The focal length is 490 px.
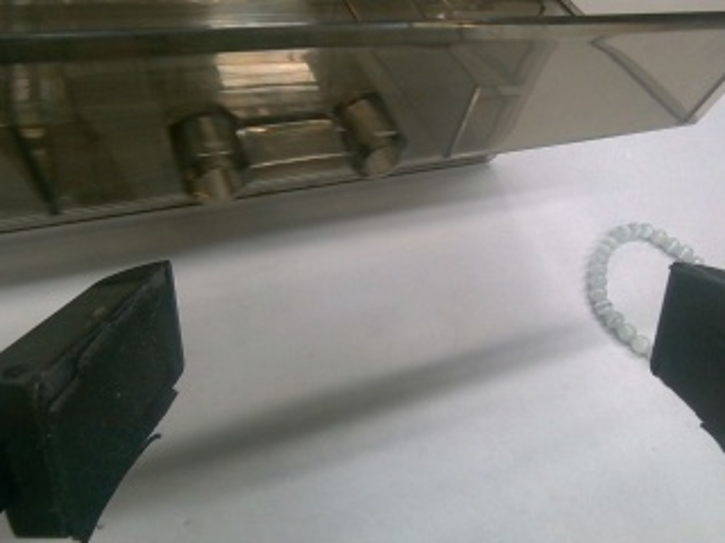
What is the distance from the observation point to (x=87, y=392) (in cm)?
6.2

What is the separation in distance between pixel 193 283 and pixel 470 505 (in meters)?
0.10

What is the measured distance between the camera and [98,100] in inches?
2.53

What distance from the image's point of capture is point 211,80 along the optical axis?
0.07 metres

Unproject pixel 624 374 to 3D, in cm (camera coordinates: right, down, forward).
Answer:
(8.5, 3.3, 15.8)

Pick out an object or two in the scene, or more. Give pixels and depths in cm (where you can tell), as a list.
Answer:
- bracelet (615, 281)
- box (223, 102): 7.1 cm

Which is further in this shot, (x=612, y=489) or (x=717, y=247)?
(x=717, y=247)

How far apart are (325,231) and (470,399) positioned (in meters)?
0.07

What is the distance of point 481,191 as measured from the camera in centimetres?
20.0

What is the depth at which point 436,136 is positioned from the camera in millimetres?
93

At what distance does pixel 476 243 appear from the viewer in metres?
0.18

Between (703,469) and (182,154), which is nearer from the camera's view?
(182,154)

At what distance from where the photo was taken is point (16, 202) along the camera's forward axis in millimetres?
73

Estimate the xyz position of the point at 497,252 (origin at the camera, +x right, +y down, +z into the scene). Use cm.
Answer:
(5.0, -0.7, 18.1)

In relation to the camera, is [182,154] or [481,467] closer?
[182,154]

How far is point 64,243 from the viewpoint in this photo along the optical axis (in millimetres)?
153

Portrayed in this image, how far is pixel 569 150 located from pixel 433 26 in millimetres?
180

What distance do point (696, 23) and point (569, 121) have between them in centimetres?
2.8
